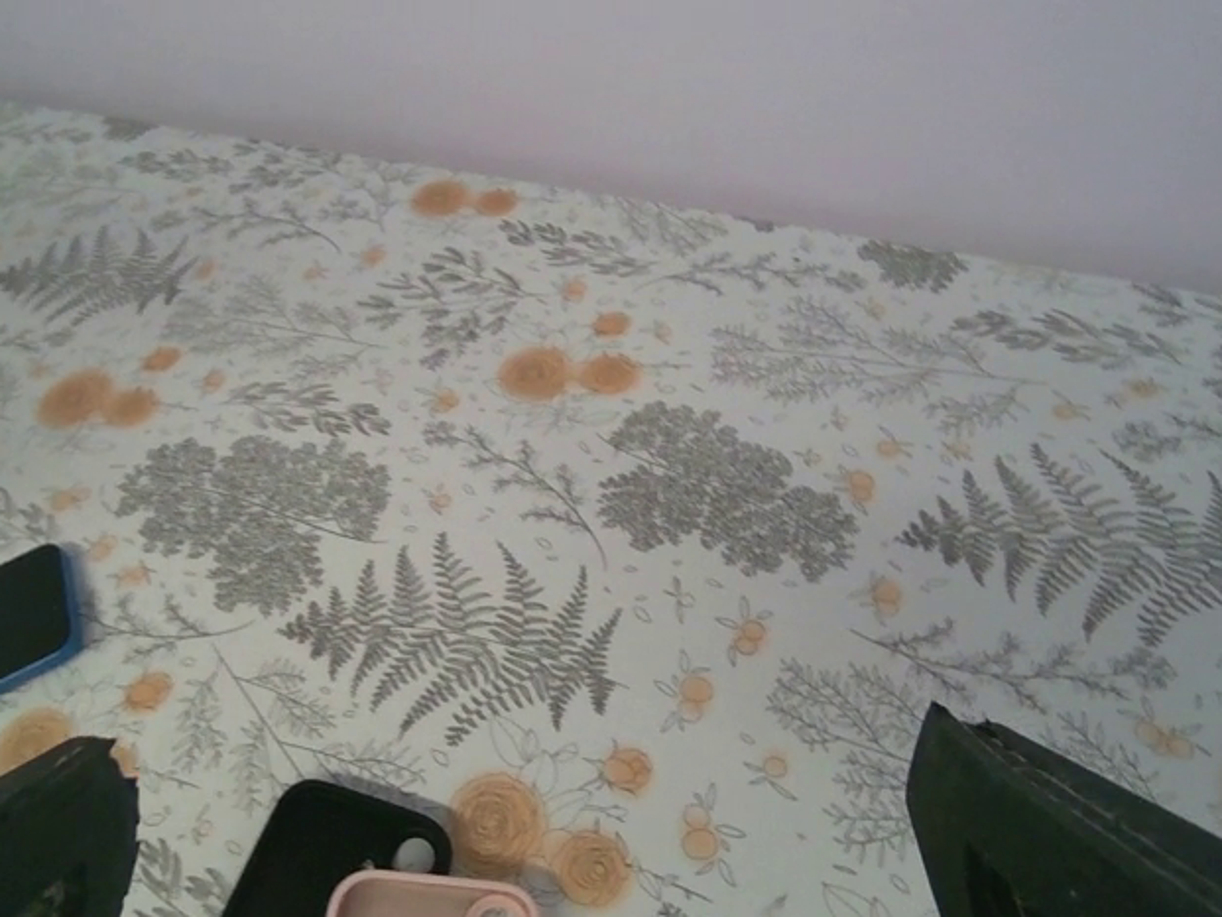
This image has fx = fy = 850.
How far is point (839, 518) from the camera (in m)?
0.393
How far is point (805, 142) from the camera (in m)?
0.478
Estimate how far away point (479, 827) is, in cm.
33.3
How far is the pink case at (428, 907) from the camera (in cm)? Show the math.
Physical size ≈ 7.4 cm
Endpoints: (329, 907), (536, 907)
Size in the image = 536 - 329 = 207 px
Distance from the camera = focal length * physical size / size in the image = 850 * 7.4 / 207 = 30.4 cm
